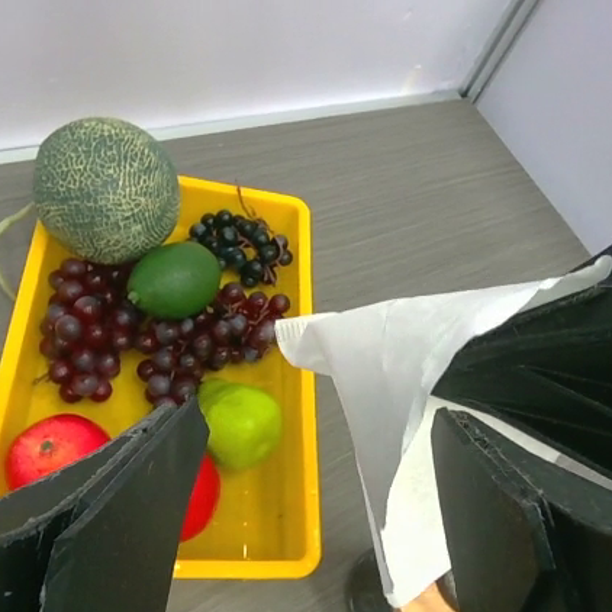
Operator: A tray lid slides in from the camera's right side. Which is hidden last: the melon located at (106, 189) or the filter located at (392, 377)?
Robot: The melon
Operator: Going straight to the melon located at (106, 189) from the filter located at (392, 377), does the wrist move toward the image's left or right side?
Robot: Left
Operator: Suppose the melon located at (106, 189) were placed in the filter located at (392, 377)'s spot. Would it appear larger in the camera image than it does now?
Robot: Yes
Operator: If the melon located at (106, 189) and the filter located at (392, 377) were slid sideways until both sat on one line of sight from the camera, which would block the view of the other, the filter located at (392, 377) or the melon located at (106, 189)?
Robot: The filter
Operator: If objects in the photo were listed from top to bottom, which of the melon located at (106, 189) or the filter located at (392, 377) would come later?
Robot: The filter
